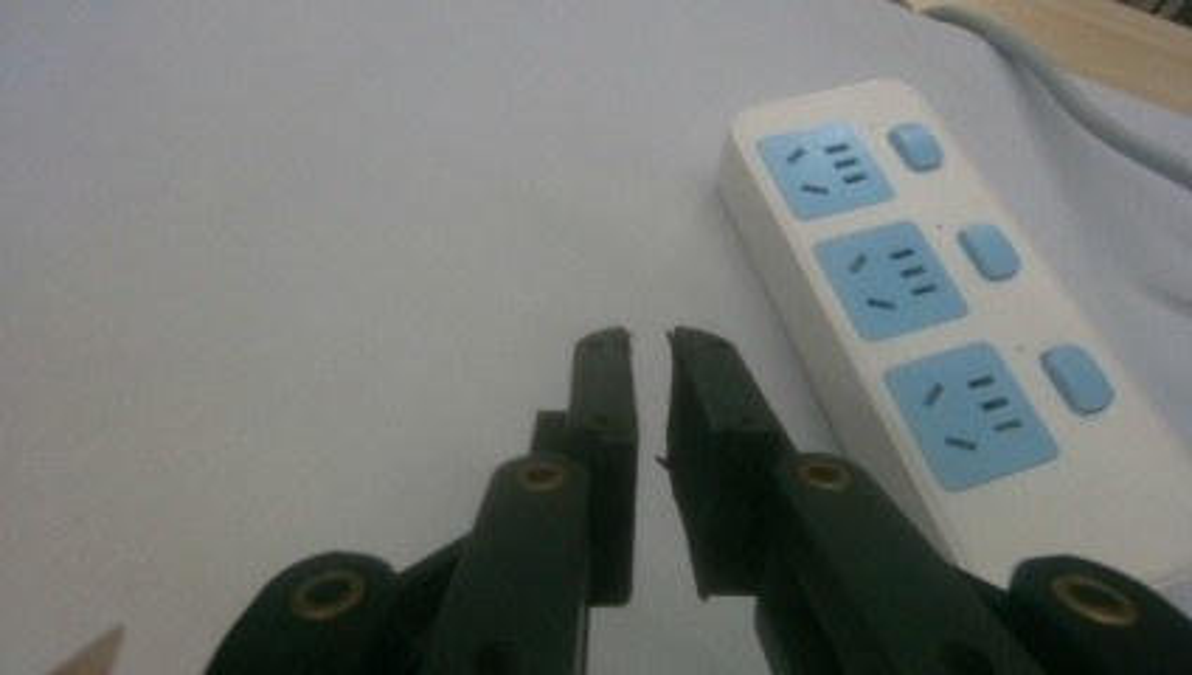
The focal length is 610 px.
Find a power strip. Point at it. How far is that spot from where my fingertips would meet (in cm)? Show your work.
Where the fingertips would meet: at (643, 373), depth ≈ 11.2 cm
Power strip: at (996, 417), depth ≈ 15.5 cm
Forward = object depth − fingertip depth = 15.5 − 11.2 = 4.3 cm
Right of the fingertips ≈ 9.4 cm
Down from the fingertips ≈ 1.4 cm
Total distance = √(forward² + right² + down²) = √(4.3² + 9.4² + 1.4²) = 10.4 cm
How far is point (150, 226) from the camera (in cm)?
21.3
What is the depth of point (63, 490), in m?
0.17
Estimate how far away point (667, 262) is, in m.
0.21
